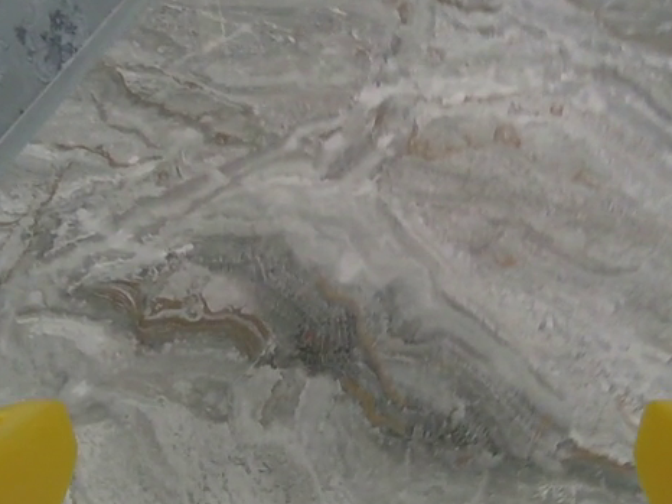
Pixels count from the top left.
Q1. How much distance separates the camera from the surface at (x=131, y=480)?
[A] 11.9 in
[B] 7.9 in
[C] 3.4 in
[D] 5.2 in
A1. [B]

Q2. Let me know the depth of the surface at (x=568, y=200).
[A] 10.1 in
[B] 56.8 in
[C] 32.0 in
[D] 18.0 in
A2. [A]

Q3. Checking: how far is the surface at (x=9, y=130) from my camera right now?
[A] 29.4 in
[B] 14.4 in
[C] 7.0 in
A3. [B]

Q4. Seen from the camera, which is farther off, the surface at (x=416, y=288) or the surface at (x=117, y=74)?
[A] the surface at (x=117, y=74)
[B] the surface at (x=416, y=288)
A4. [A]

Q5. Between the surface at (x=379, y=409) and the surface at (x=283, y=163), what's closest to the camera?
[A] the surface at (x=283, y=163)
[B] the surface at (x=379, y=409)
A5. [B]

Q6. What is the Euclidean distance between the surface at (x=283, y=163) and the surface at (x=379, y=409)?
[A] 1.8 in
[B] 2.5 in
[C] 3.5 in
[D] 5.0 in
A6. [D]

